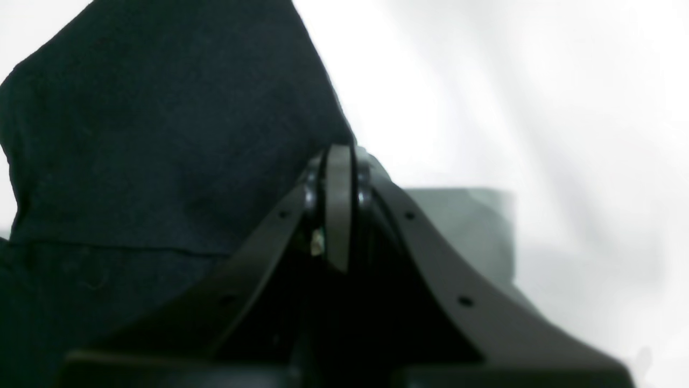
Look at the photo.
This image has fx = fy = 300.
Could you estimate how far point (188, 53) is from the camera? 13.5 centimeters
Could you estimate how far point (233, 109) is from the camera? 13.3 centimeters
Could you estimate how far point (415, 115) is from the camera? 12.2 centimeters
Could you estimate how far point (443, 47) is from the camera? 11.7 centimeters
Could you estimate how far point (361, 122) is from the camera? 12.6 centimeters
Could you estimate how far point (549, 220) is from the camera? 11.3 centimeters
